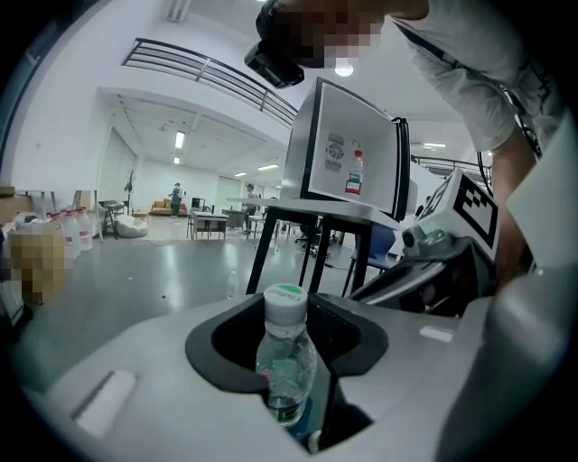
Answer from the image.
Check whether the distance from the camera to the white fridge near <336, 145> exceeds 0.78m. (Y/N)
N
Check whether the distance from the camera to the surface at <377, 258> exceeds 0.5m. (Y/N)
Y
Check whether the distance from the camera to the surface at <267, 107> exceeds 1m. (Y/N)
Y
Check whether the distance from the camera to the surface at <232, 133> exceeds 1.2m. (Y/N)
Y
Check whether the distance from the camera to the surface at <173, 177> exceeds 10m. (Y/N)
N
